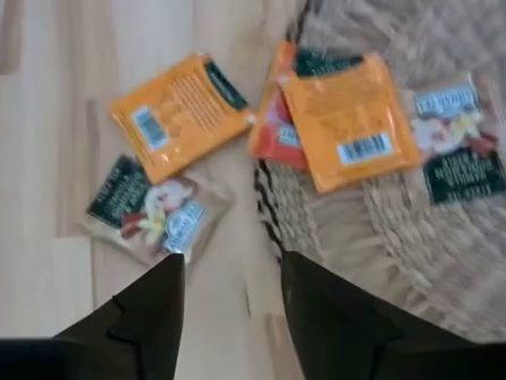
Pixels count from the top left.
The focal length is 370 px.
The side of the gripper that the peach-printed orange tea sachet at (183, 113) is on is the left.
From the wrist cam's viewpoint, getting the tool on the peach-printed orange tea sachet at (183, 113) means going up.
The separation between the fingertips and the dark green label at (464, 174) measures 18 cm.
